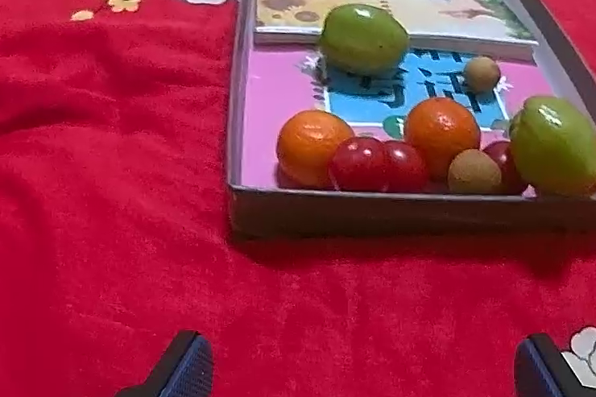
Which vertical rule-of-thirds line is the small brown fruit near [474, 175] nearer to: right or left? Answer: right
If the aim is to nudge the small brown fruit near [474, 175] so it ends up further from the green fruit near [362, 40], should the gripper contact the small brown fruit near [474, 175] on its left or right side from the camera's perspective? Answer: left
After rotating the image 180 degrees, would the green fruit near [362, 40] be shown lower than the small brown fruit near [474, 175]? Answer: yes
